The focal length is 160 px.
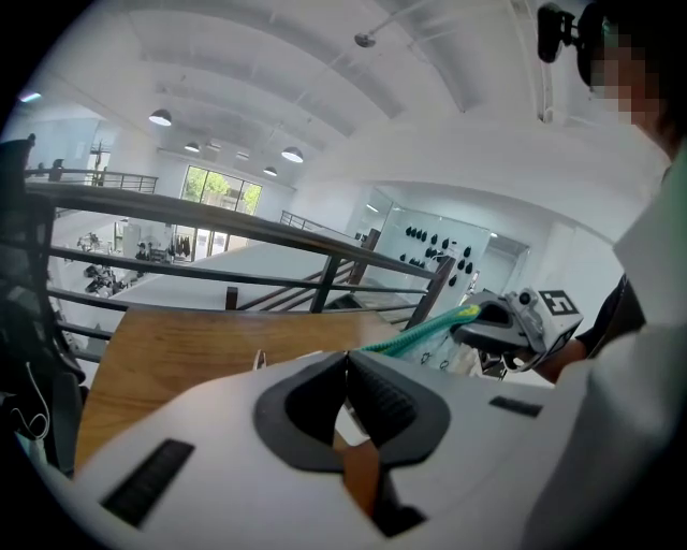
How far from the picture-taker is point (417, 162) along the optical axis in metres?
2.172

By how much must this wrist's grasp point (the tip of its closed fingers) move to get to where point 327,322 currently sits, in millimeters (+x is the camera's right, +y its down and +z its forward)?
(-72, 144, 503)

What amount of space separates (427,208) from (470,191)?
2388 mm

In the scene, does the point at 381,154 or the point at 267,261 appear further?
the point at 381,154

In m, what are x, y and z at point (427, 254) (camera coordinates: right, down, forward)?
(2.150, -0.472, 3.889)

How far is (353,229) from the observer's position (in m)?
3.831

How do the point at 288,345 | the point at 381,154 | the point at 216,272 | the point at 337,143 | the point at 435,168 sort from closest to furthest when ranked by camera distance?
the point at 288,345 → the point at 216,272 → the point at 435,168 → the point at 381,154 → the point at 337,143

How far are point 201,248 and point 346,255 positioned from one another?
7.933 metres

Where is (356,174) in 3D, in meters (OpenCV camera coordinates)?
(0.277, -2.176, 3.268)

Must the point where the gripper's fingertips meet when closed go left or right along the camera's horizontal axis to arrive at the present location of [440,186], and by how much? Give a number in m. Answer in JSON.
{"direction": "right", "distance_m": 1.365}

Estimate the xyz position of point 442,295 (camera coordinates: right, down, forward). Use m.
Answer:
(2.354, 0.568, 3.504)

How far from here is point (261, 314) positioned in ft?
1.655

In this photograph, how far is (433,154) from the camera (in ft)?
6.400

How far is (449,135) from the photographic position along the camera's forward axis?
172.7 cm

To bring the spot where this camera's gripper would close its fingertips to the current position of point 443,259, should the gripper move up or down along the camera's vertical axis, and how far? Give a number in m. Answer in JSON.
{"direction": "up", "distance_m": 0.213}

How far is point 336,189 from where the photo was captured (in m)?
4.048

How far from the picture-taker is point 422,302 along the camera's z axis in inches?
69.72

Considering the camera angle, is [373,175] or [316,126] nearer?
[373,175]

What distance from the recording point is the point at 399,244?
14.823 feet

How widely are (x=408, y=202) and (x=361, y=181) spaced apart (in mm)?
1836

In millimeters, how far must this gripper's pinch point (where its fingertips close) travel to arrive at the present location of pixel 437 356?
106

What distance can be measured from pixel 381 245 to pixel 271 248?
348.3 centimetres

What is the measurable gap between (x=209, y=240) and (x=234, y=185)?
255.8cm

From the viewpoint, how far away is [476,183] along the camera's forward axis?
1521 millimetres

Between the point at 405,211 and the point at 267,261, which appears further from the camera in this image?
the point at 405,211

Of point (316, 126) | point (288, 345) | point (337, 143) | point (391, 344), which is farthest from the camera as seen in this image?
point (337, 143)

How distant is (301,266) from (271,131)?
4.500 meters
